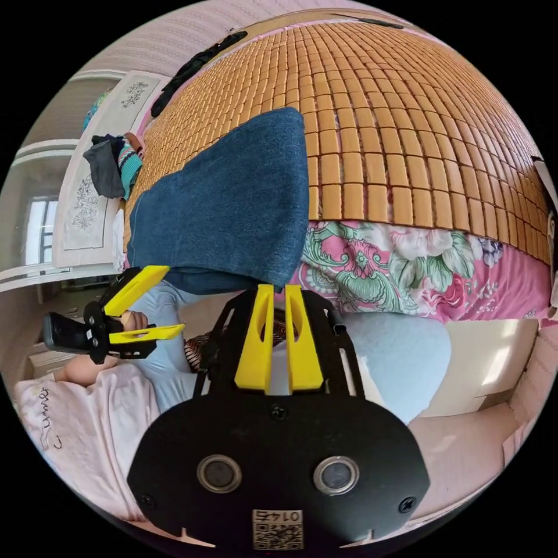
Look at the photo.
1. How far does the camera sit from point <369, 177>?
12.8 cm
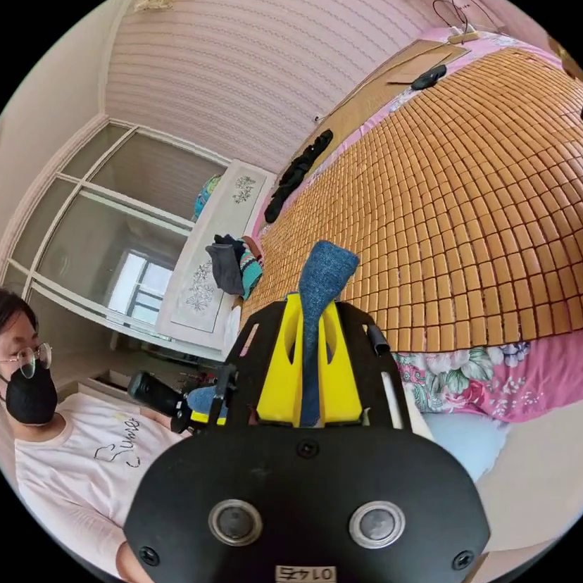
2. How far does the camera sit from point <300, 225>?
85.4 cm
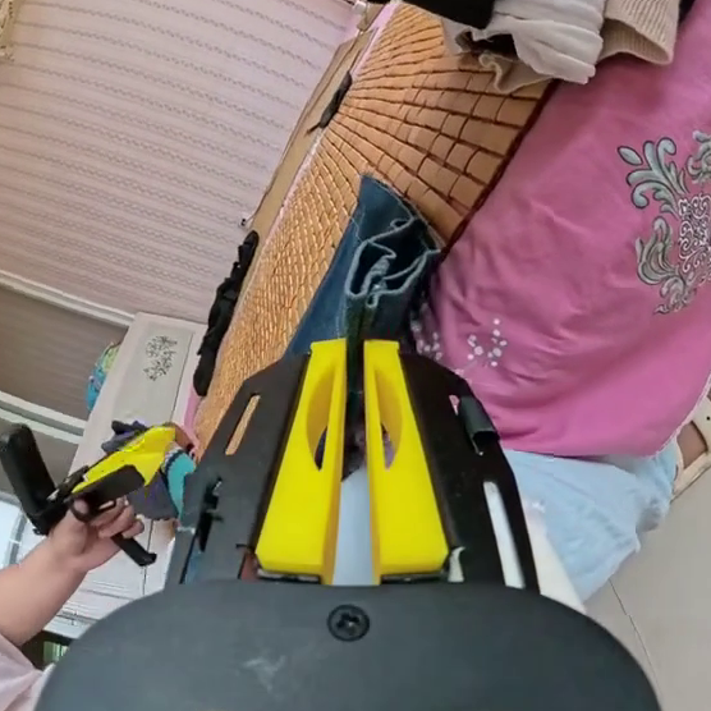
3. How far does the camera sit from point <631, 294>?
18.1 cm
